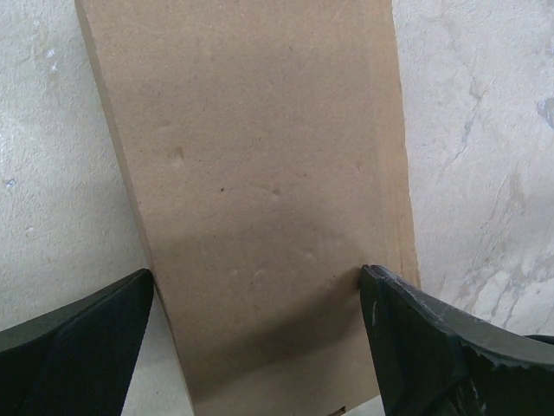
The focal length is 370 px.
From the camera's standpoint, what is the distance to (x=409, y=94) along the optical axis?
207 millimetres

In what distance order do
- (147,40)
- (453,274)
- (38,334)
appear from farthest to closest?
(453,274) > (147,40) > (38,334)

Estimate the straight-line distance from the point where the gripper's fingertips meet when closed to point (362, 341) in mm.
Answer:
54

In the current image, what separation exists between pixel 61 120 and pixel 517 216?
11.21 inches

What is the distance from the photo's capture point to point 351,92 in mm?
136

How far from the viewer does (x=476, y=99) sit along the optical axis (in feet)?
0.746

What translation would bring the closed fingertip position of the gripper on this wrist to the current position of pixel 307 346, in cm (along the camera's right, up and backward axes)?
(1.9, -2.9, 0.1)

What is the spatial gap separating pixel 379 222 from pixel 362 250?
0.045 feet

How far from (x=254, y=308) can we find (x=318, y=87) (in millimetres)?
83

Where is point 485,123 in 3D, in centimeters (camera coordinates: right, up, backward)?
(13.2, 5.4, -23.4)

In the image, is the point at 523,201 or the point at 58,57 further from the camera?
the point at 523,201

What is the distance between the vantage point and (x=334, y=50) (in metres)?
0.131

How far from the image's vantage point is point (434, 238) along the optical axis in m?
0.234

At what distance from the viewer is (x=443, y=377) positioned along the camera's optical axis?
0.077 metres

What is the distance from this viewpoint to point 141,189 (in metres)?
0.116

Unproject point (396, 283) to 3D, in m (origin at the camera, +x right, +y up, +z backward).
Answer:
(0.039, -0.025, -0.120)

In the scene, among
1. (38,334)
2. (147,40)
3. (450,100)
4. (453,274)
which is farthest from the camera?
(453,274)

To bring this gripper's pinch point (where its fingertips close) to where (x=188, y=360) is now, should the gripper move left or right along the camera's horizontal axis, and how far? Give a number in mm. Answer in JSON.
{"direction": "left", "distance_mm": 25}

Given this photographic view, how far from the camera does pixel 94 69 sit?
4.51 inches

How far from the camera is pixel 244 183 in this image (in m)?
0.127

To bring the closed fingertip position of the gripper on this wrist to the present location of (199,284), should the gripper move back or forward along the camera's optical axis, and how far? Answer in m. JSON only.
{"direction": "back", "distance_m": 0.020}

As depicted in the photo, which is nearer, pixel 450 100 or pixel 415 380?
pixel 415 380

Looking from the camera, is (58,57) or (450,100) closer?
(58,57)

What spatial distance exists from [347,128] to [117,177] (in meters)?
0.096

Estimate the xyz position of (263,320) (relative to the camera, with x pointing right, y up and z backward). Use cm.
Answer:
(-0.5, -4.2, -13.8)

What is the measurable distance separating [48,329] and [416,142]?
0.198 m
